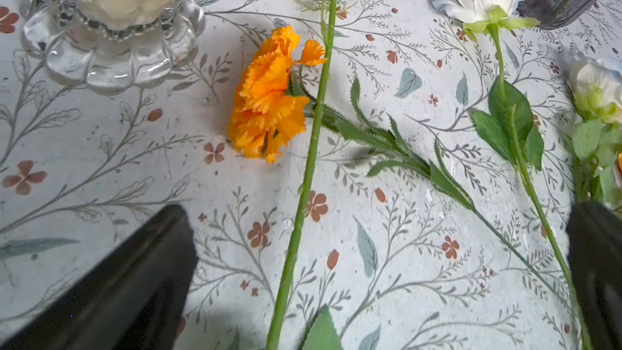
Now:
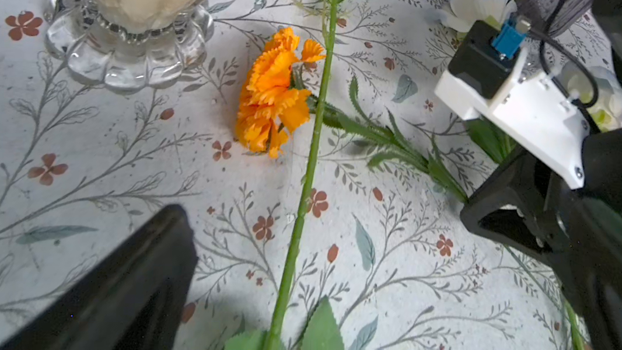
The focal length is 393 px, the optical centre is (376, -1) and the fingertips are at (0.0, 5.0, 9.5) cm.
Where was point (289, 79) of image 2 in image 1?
[286, 83]
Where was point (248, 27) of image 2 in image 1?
[243, 20]
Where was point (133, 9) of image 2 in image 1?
[110, 4]
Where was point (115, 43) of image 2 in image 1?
[96, 40]
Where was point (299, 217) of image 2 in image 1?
[297, 222]
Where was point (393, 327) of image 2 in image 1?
[396, 335]
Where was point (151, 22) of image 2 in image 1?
[134, 17]
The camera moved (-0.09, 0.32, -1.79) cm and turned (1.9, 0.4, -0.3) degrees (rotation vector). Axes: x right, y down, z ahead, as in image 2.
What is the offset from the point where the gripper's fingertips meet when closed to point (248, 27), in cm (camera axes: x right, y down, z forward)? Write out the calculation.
Match in image 1: (243, 20)
Lens distortion: small
Without the rotation = (243, 20) rotated by (-1.9, -0.4, 0.3) degrees = (239, 32)
Parallax in x = 239 − 248 = -9 px, too small to triangulate
Depth by eye ≈ 29.6 cm
Right of the camera ≈ -9.7 cm
Down from the camera ≈ 1.9 cm
From the fingertips = (right, down, depth) − fingertips = (-9.7, 1.9, 29.6) − (0.0, 5.0, 9.5) = (-9.7, -3.1, 20.1) cm
If I closed now, would that point be between the fingertips? no
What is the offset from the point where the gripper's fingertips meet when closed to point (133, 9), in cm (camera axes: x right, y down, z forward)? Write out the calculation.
Match in image 1: (110, 4)
Lens distortion: small
Without the rotation = (110, 4) rotated by (-1.9, -0.4, 0.3) degrees = (106, 16)
Parallax in x = 106 − 133 = -27 px
Pixels from centre = 106 − 376 = -270 px
Depth = (focal length × move right − pixels from centre × move ahead) / parallax = (393 × (-0.09) − (-270) × (-1.79)) / (-27) = (-35.37 − 483.3) / (-27) = -518.67 / (-27) = 19.2 cm
Right of the camera = (x − centre x) × depth / focal length = (133 − 376) × 19.2 / 393 = -11.9 cm
Down from the camera = (y − centre y) × depth / focal length = (9 − (-1)) × 19.2 / 393 = 0.5 cm
From the fingertips = (right, down, depth) − fingertips = (-11.9, 0.5, 19.2) − (0.0, 5.0, 9.5) = (-11.9, -4.5, 9.7) cm
If I closed now, would that point be between the fingertips? no
